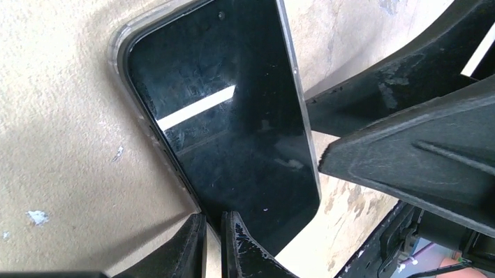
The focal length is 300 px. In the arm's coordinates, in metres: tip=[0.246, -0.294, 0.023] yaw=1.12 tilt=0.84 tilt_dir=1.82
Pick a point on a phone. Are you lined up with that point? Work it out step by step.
Phone: at (202, 59)
Spot straight below the gripper: (197, 207)
Offset right in the image ≈ -0.010 m
Offset up in the image ≈ 0.074 m
Image right, in the arm's axes = (cos(yaw), sin(yaw)) = (cos(1.12), sin(1.12)) = (0.436, 0.900)
Image up, in the arm's axes = (-sin(yaw), cos(yaw)) = (-0.900, 0.436)
Move = offset right × image right + offset up × image up = -0.010 × (0.436, 0.900) + 0.074 × (-0.900, 0.436) = (-0.071, 0.023) m
Target = tip + move = (0.246, -0.294) + (-0.071, 0.023) = (0.175, -0.271) m
Length of the move = √((-0.071)² + 0.023²) = 0.075 m
Lined up (within 0.02 m)? 0.075 ≥ 0.02, so no
